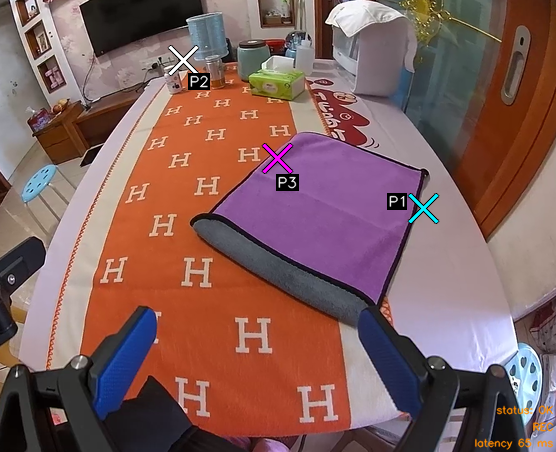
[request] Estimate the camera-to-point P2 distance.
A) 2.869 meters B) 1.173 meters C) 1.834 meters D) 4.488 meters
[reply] C
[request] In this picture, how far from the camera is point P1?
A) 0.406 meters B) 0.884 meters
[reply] A
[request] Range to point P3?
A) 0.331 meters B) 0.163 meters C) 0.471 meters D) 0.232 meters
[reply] C
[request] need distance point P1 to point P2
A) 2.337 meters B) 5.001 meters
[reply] A
